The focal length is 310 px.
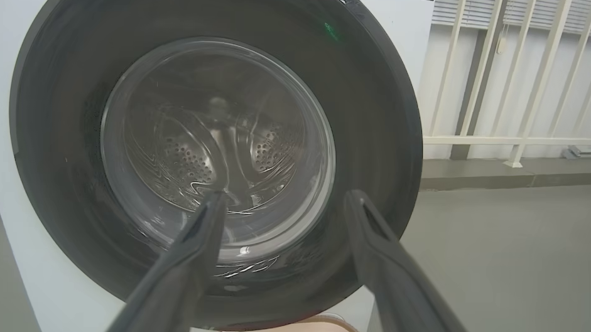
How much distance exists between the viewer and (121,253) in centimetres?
42.5

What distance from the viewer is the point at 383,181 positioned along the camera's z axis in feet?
1.221

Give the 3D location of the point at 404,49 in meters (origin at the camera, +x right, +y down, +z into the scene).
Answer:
(0.158, -0.168, 0.434)

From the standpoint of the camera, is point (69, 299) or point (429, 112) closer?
point (69, 299)

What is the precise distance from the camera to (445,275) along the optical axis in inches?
36.18

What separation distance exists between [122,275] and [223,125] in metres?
0.261

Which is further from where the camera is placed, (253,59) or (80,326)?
(80,326)

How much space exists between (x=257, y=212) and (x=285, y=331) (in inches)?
9.03

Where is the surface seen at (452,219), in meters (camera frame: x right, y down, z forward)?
(0.625, 0.212, 1.236)

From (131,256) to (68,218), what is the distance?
3.87 inches

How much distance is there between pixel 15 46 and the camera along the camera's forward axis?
0.325 m

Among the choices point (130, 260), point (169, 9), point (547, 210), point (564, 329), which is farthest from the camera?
point (547, 210)

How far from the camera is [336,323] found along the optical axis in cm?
56.5

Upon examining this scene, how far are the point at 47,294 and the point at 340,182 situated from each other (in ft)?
1.595

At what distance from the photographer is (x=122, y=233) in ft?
1.396

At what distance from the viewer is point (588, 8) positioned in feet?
4.167

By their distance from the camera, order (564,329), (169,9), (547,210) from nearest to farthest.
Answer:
(169,9) → (564,329) → (547,210)

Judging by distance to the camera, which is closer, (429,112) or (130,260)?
(130,260)

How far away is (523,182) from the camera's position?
1.542 m

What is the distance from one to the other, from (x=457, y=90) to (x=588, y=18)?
1.953 ft

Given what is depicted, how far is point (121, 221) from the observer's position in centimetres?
42.6

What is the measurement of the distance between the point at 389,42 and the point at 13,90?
42.0cm

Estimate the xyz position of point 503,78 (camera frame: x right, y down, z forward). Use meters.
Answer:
(0.998, -0.418, 1.447)
